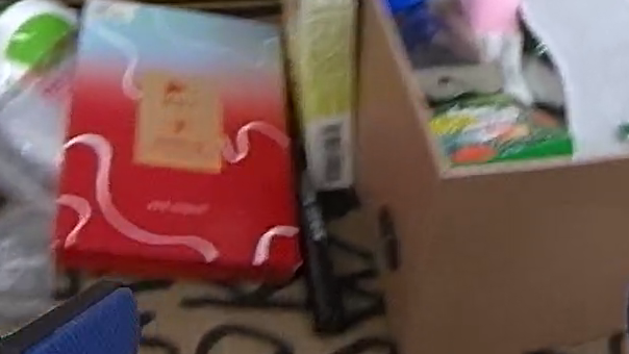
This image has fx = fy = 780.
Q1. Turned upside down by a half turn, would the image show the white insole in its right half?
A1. no

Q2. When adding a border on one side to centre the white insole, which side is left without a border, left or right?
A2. left

